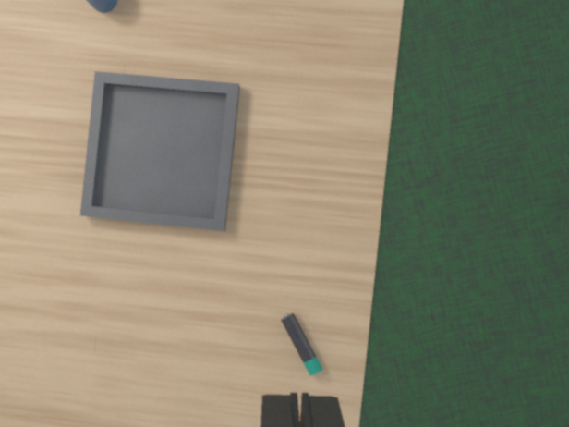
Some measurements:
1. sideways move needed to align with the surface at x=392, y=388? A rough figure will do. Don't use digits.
eighty-six millimetres to the right
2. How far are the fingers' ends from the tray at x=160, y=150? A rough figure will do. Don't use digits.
three hundred thirty-four millimetres
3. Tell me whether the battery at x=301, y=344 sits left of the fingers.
no
